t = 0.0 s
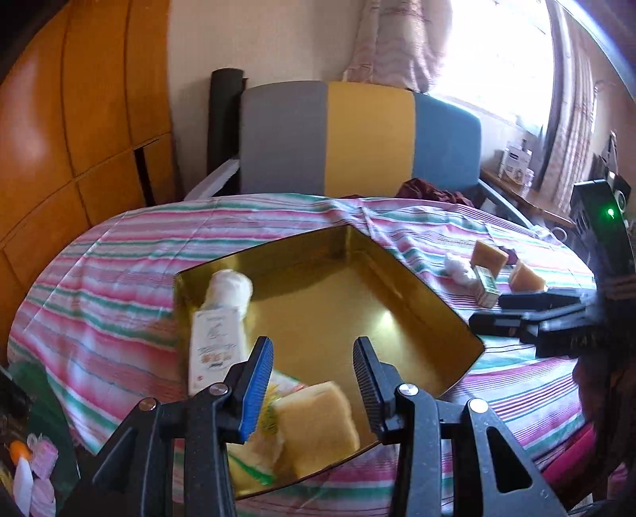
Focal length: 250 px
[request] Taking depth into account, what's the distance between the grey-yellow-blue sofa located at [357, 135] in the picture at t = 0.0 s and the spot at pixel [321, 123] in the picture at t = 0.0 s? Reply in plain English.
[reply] I'd say 158 millimeters.
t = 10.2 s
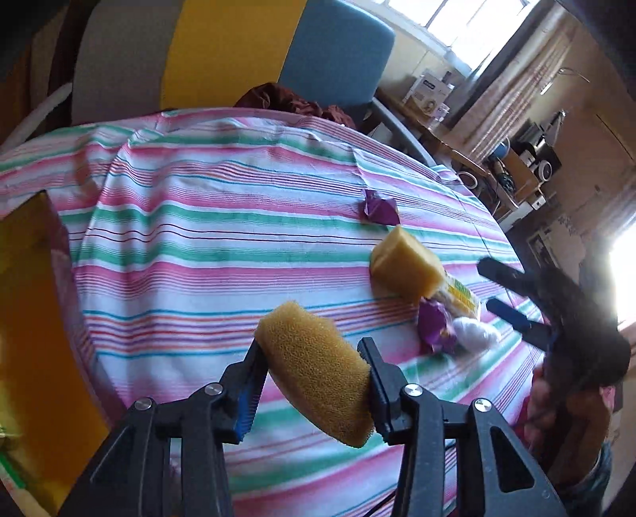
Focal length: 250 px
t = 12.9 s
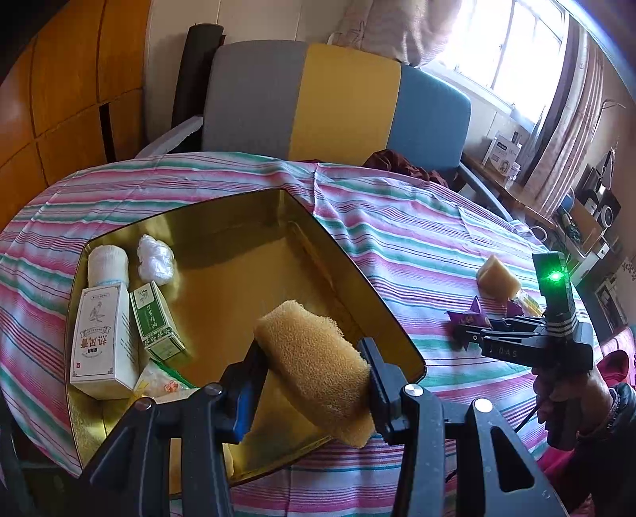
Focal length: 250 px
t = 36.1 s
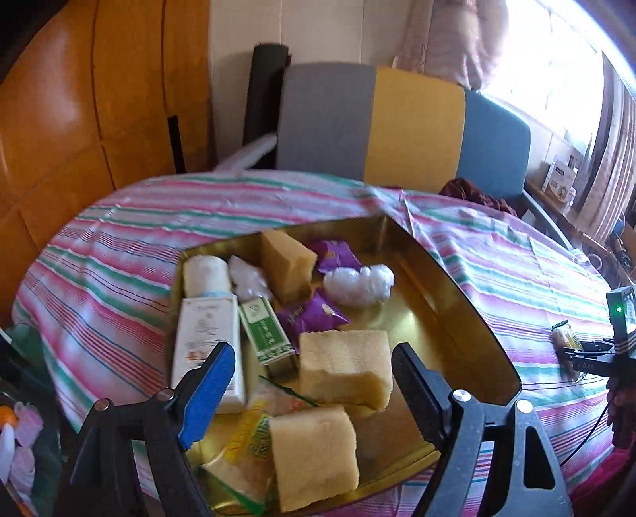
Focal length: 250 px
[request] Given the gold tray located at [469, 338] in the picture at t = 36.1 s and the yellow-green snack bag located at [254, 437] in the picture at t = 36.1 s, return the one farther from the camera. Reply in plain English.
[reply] The gold tray is deeper.
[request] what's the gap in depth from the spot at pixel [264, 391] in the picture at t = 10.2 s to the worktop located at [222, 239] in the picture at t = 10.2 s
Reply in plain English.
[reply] That's about 48 millimeters.
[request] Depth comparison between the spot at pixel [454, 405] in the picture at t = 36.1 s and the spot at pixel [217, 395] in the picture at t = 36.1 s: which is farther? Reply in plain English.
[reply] Farther: the spot at pixel [217, 395] in the picture at t = 36.1 s
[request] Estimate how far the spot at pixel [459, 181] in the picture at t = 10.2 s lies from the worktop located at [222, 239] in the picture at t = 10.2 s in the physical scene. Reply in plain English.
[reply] Around 727 millimeters.
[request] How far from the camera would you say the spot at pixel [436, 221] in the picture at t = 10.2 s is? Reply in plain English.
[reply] About 394 millimeters from the camera.
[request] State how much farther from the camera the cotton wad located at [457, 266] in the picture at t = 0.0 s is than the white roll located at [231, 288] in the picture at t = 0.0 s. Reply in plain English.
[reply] Roughly 63 millimeters.
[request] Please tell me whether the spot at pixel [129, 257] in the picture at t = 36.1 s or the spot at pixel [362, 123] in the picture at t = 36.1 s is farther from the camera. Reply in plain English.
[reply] The spot at pixel [362, 123] in the picture at t = 36.1 s is deeper.
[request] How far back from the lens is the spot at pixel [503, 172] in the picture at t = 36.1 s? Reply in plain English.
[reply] 736 millimeters, roughly.
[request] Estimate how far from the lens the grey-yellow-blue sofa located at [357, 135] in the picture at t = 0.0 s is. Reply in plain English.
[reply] Estimated at 876 millimeters.
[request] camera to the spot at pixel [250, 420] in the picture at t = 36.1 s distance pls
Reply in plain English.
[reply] Somewhere near 152 millimeters.
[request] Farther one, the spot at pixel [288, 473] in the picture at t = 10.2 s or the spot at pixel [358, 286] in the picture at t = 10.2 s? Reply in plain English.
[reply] The spot at pixel [358, 286] in the picture at t = 10.2 s sits farther back.
